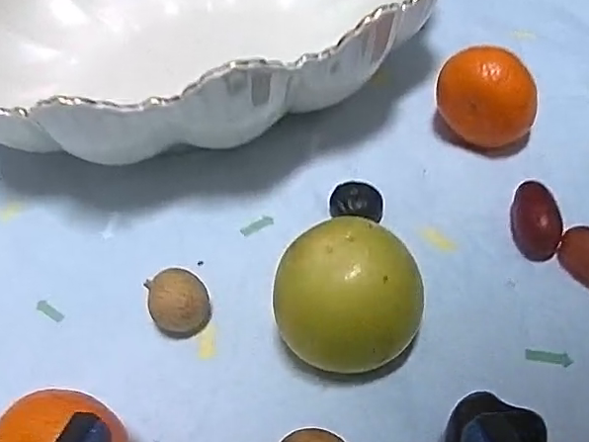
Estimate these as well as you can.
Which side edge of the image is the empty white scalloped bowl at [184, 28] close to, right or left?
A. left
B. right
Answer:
A
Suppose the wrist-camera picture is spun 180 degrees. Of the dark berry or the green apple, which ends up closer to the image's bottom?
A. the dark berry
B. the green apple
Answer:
A
